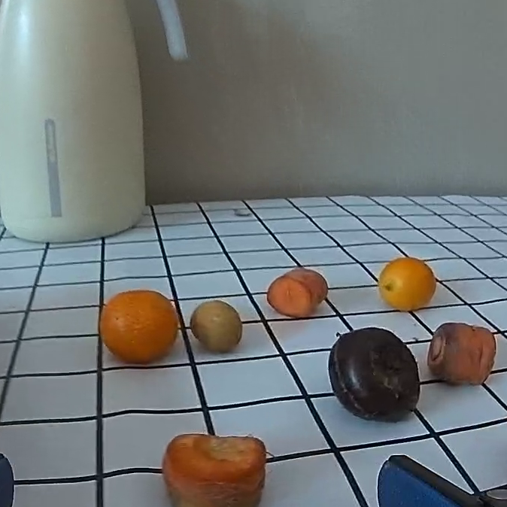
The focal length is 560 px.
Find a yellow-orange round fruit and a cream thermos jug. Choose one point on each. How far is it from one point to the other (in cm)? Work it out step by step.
Yellow-orange round fruit: at (141, 322), depth: about 27.0 cm
Cream thermos jug: at (65, 64), depth: about 39.6 cm
Offset in the image plane: about 21.5 cm
Depth offset = 39.6 - 27.0 = 12.6 cm
Straight-line distance = sqrt(offset in the image plane^2 + depth offset^2) = sqrt(21.5^2 + 12.6^2) = 24.9 cm
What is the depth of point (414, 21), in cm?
53.1
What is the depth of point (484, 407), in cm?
24.0
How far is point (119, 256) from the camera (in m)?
0.428
